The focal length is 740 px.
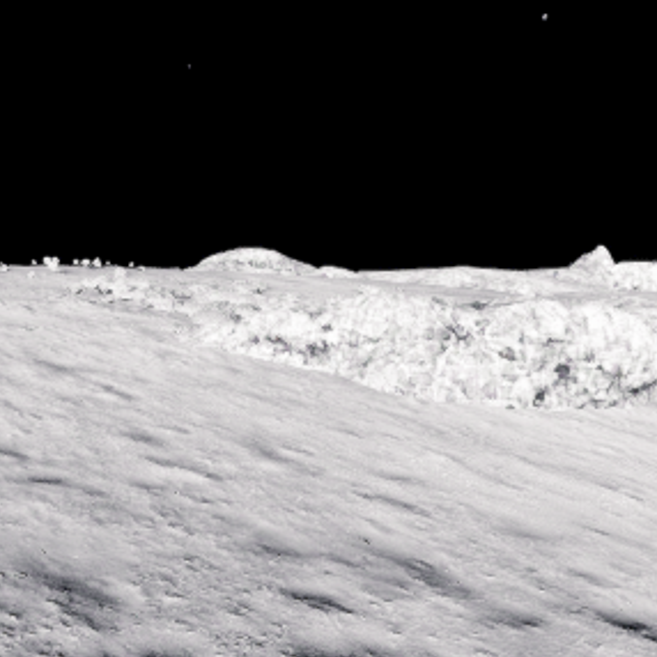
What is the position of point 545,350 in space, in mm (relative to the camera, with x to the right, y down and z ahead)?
(4921, 470, 18143)

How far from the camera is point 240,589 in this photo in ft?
24.0

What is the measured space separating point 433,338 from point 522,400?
245cm

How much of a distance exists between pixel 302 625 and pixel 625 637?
3724mm

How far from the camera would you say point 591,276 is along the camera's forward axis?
40847mm

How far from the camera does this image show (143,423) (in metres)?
12.4

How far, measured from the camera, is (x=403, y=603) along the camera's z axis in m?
7.86

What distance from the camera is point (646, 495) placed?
1408cm

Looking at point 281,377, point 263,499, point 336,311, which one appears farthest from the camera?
point 336,311

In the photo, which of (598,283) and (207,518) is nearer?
(207,518)

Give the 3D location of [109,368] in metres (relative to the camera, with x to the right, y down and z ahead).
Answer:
(-4.84, 0.88, 15.56)

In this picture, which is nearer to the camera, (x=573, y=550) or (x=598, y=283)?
(x=573, y=550)

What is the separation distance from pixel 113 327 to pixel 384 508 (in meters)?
11.1

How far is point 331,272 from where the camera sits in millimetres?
37139

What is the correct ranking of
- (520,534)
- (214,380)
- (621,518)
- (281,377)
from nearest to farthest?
(520,534) < (621,518) < (214,380) < (281,377)

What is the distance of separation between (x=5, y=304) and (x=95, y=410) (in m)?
9.21

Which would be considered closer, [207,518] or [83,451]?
[207,518]

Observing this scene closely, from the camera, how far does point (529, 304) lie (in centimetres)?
1856

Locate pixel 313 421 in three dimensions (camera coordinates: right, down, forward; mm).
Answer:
(-392, 1784, 14457)

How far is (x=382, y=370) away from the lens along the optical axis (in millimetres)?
17795

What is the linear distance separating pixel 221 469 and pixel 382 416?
5.47 m

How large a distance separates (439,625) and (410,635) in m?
0.49

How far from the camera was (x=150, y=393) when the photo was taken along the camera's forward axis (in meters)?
14.3
